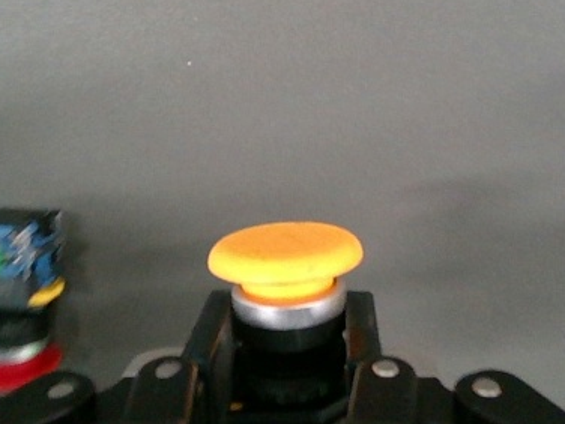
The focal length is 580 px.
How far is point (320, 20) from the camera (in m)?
0.26
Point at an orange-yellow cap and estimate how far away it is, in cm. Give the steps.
Position in the image: (284, 262)
Endpoints: (208, 263), (358, 263)
Size in pixels = 358 − 208 = 150 px
True size ≈ 3.7 cm
Distance = focal length × true size / size in pixels = 580 × 3.7 / 150 = 14.3 cm
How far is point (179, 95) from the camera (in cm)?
26.6
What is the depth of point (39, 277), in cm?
26.6
